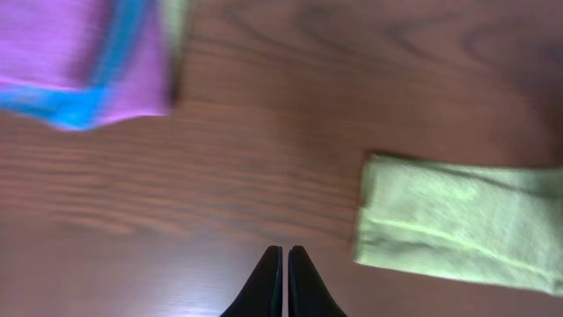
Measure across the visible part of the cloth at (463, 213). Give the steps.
Real size: about 12.4 cm
Opposite edges: (458, 279), (467, 166)
Size in the image = sqrt((467 - 458)^2 + (279 - 166)^2) = 113 px
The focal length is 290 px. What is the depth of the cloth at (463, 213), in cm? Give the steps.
Distance = focal length * real size / size in the image = 290 * 12.4 / 113 = 31.8 cm
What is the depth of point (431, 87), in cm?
33.5
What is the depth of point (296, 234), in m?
0.299
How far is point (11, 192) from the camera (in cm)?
28.4
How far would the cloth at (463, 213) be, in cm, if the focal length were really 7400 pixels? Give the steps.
Distance = focal length * real size / size in the image = 7400 * 12.4 / 113 = 812.0 cm
